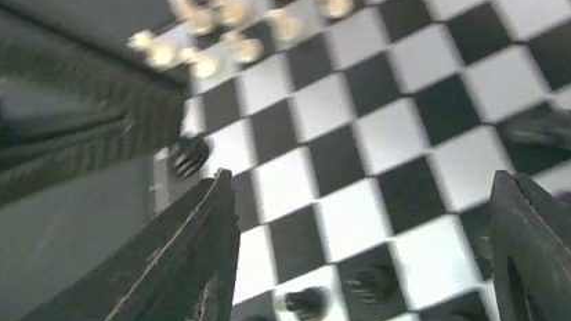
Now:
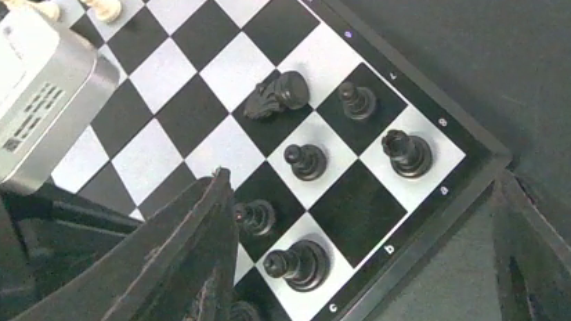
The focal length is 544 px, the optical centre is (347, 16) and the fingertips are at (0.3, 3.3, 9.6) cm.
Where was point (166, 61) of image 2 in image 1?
[433, 45]
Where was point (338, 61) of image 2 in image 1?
out of view
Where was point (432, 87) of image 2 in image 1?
out of view
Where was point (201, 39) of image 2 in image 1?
[474, 36]
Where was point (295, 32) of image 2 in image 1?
out of view
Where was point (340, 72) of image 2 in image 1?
out of view
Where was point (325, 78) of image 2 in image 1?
out of view
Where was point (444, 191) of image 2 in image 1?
out of view
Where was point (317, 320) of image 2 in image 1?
out of view
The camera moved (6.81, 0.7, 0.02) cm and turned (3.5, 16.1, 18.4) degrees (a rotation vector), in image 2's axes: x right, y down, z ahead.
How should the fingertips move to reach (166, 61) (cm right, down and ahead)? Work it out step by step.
In image 1: (433, 45)
Lens distortion: small
Without the rotation = (433, 45) rotated by (-3.5, -16.1, -18.4) degrees = (292, 74)
Parallax in x = 292 − 166 = 126 px
Pixels from centre = 292 − 347 = -55 px
Depth = (focal length × move right − pixels from centre × move ahead) ÷ parallax = (544 × 6.81 − (-55) × 0.02) ÷ 126 = (3704.64 − (-1.1)) ÷ 126 = 3705.74 ÷ 126 = 29.4 cm
Right of the camera = (x − centre x) × depth ÷ focal length = (166 − 347) × 29.4 ÷ 544 = -9.8 cm
Down from the camera = (y − centre y) × depth ÷ focal length = (61 − 16) × 29.4 ÷ 544 = 2.4 cm
Offset = (right, down, depth) − fingertips = (-9.8, 2.4, 29.4) − (0.3, 3.3, 9.6) = (-10.1, -0.9, 19.8) cm
Would the fingertips close on that exact spot? no
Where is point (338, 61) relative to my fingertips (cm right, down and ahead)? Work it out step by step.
In image 1: out of view, so can't triangulate
Depth ≈ 25.7 cm
Right of the camera = (x − centre x) × depth ÷ focal length = (338 − 347) × 25.7 ÷ 544 = -0.4 cm
Down from the camera = (y − centre y) × depth ÷ focal length = (61 − 16) × 25.7 ÷ 544 = 2.1 cm
Offset = (right, down, depth) − fingertips = (-0.4, 2.1, 25.7) − (0.3, 3.3, 9.6) = (-0.7, -1.2, 16.1) cm
Would the fingertips close on that exact spot? no
